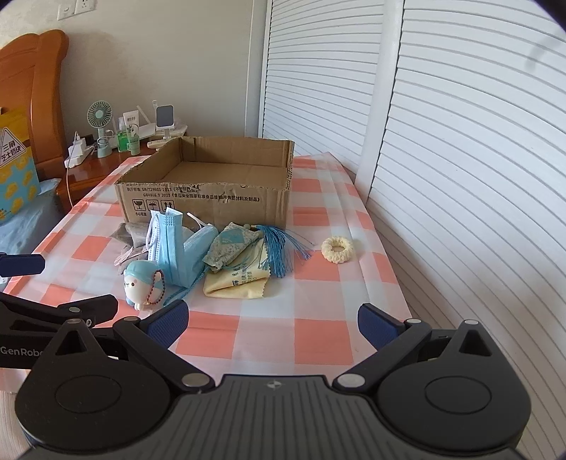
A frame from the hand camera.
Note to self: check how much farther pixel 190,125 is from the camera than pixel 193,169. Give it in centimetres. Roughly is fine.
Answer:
52 centimetres
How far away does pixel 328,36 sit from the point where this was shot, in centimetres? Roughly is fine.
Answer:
54 centimetres
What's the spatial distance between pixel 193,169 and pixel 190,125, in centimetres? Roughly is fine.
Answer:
67 centimetres
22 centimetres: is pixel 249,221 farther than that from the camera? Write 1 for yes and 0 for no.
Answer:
1
